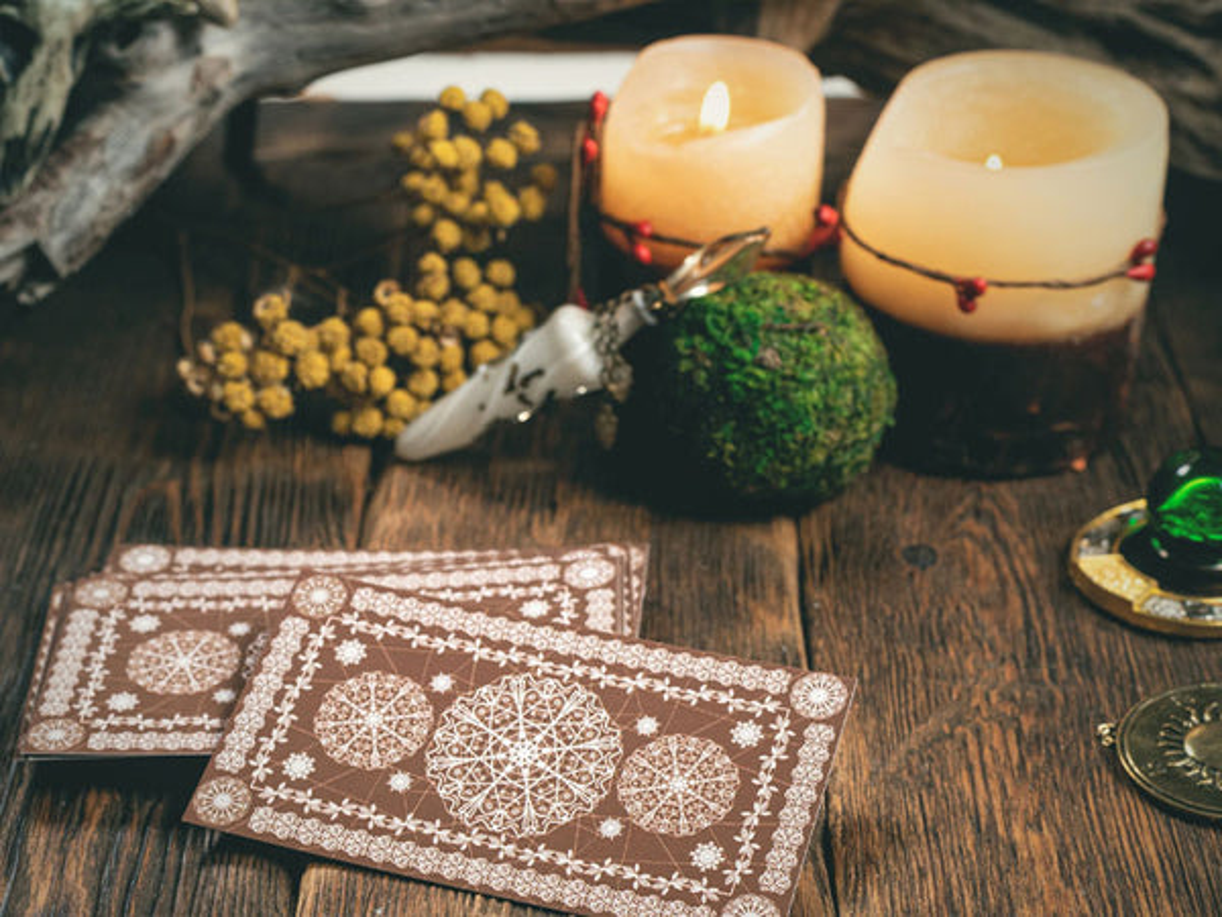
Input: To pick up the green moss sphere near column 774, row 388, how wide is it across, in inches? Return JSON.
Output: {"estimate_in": 2.4}
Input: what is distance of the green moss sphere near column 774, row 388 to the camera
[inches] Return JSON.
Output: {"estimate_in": 19.6}
